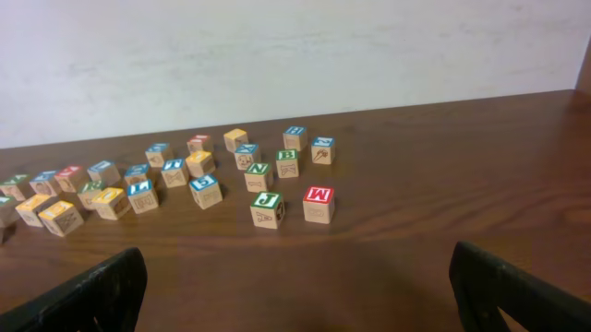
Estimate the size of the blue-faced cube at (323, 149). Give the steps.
Real size ≈ 3.8 cm
Endpoints: (323, 137), (323, 163)
Size in pixels = 163 - 137 = 26 px
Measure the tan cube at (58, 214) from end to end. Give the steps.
Real size ≈ 4.3 cm
Endpoints: (52, 204), (70, 231)
Size in pixels = √((70 - 52)² + (231 - 204)²) = 32 px
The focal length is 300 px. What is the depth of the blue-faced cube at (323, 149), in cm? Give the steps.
Distance from the camera = focal length × real size / size in pixels = 300 × 3.8 / 26 = 43.8 cm
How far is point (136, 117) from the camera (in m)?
0.613
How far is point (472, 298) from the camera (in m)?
0.084
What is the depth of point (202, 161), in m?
0.444
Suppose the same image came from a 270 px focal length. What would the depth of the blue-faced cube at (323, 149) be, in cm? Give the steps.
Distance from the camera = focal length × real size / size in pixels = 270 × 3.8 / 26 = 39.5 cm
